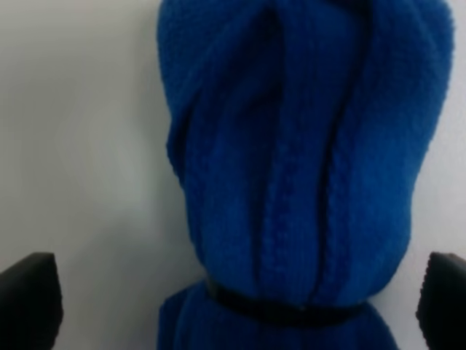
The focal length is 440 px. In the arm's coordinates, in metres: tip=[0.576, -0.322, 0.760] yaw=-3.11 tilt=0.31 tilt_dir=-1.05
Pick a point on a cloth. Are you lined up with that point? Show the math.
Cloth: pixel (306, 167)
Spot straight below the gripper: (248, 290)
Gap right in the picture ≈ 0.015 m
Gap up in the picture ≈ 0.037 m
Picture right, in the arm's axes = (cos(yaw), sin(yaw)) = (cos(-3.11), sin(-3.11)) = (-1.000, -0.032)
Picture up, in the arm's axes = (-sin(yaw), cos(yaw)) = (0.032, -1.000)
Move = gap right * picture right + gap up * picture up = 0.015 * (-1.000, -0.032) + 0.037 * (0.032, -1.000) = (-0.014, -0.037) m
New position = tip + move = (0.576, -0.322) + (-0.014, -0.037) = (0.562, -0.359) m
Distance to move = sqrt((-0.014)^2 + (-0.037)^2) = 0.040 m
Lined up (within 0.02 m)? 0.040 >= 0.02, so no
